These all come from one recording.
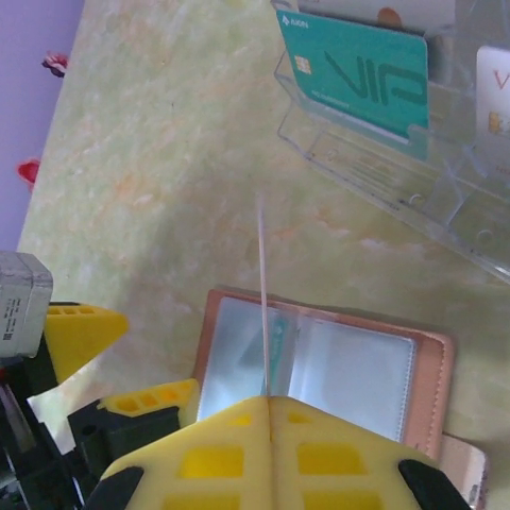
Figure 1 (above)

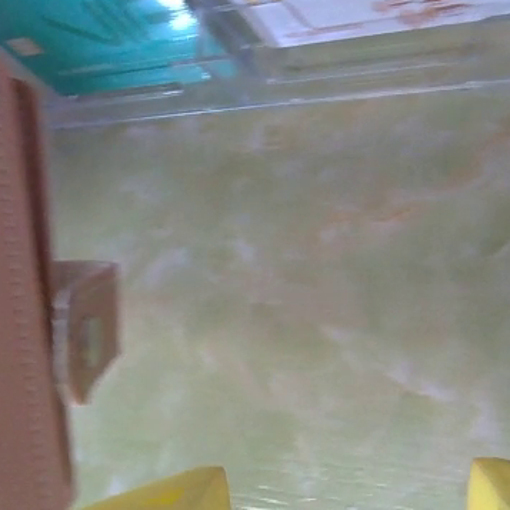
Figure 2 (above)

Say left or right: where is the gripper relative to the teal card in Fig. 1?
Left.
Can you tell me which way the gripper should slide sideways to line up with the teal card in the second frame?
Left.
